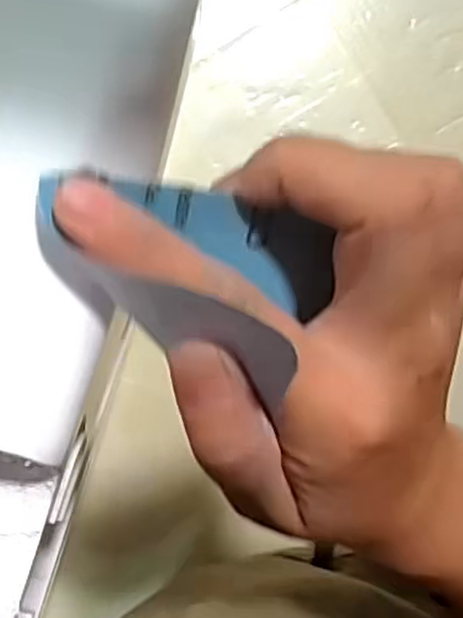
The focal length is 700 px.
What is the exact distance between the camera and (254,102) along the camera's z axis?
454 mm

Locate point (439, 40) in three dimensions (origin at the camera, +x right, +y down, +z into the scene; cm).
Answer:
(13.4, -17.4, 46.6)

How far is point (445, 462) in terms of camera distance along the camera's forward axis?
0.214 m

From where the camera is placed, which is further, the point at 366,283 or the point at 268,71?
the point at 268,71

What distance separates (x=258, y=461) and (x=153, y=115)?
7.9 cm

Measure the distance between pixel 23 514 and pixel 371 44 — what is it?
406 millimetres

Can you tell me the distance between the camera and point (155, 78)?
13.4cm

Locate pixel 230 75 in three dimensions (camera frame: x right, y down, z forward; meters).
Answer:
(-0.002, -0.151, 0.455)

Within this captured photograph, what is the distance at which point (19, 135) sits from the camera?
14.6 cm

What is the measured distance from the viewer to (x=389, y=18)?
46.4cm

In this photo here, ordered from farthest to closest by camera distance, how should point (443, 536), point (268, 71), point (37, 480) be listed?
point (268, 71), point (443, 536), point (37, 480)

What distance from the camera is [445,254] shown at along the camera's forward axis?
0.536 ft

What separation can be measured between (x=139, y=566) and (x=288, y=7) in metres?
0.381

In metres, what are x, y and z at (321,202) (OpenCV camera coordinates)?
(0.019, -0.023, 0.150)

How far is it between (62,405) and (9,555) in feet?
0.111

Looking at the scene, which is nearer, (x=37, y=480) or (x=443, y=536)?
(x=37, y=480)

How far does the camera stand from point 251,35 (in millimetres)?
461

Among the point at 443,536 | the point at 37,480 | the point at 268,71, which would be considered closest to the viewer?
the point at 37,480

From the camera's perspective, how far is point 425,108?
468mm

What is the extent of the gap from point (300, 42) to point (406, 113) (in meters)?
0.083

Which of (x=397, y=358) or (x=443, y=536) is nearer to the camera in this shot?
(x=397, y=358)

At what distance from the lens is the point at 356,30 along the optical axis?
0.465 meters

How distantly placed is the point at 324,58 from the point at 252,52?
4.8 centimetres
